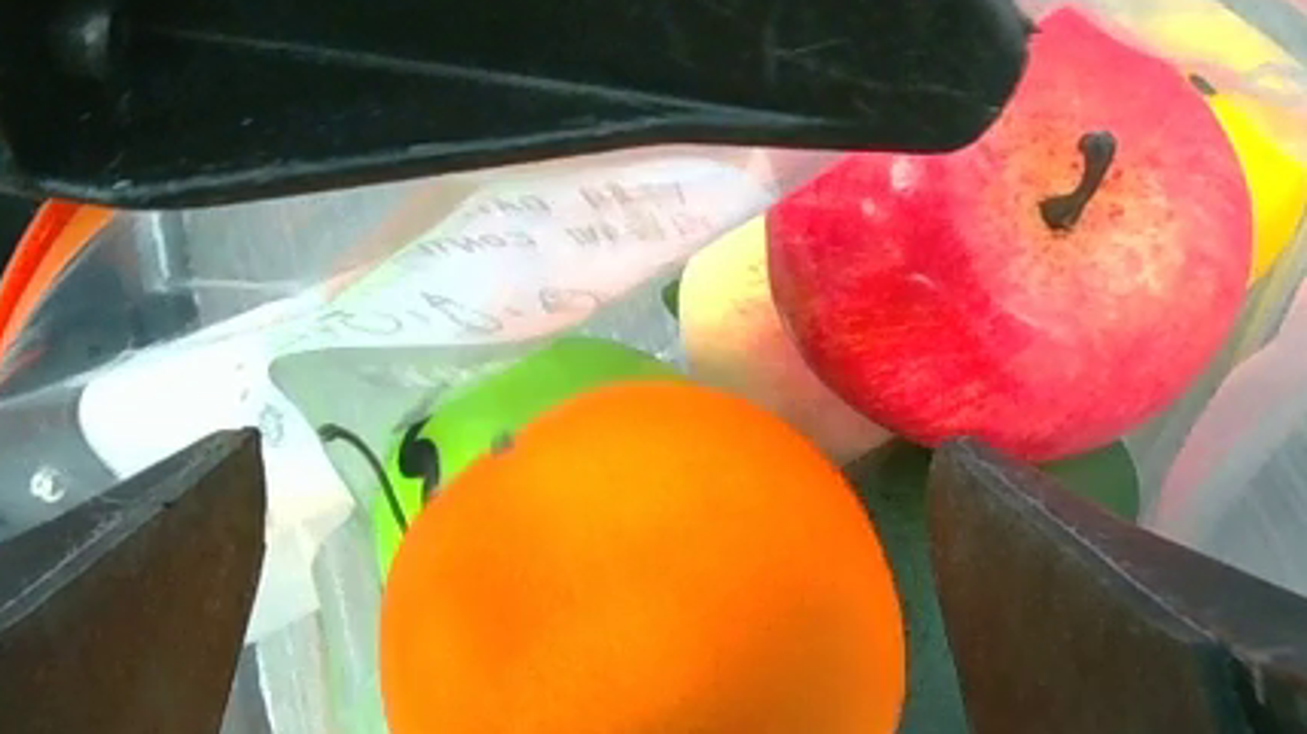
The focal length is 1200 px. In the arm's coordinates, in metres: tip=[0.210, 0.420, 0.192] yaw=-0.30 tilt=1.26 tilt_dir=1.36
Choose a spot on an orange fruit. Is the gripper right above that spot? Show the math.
Orange fruit: pixel (641, 644)
Where the gripper would land: (775, 627)
Gap right in the image ≈ 0.005 m (measured in the arm's xy plane; from this camera angle, the point appears left of the landing spot)
Gap up in the image ≈ -0.022 m
Image right, in the arm's axes = (cos(yaw), sin(yaw)) = (cos(-0.30), sin(-0.30)) = (0.955, -0.296)
Image up, in the arm's axes = (-sin(yaw), cos(yaw)) = (0.296, 0.955)
Move = gap right × image right + gap up × image up = 0.005 × (0.955, -0.296) + (-0.022) × (0.296, 0.955) = (-0.002, -0.022) m
Goal = tip + move = (0.210, 0.420) + (-0.002, -0.022) = (0.208, 0.398) m
Length of the move = √((-0.002)² + (-0.022)²) = 0.022 m
Lined up (within 0.02 m)? 0.022 ≥ 0.02, so no
